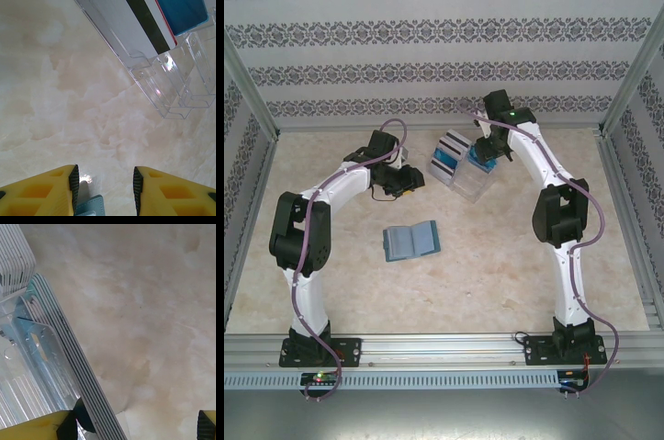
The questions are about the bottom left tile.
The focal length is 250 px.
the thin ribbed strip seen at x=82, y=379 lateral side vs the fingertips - Left
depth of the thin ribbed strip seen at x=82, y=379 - 88 mm
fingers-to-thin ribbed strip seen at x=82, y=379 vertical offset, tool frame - Up: 18 mm
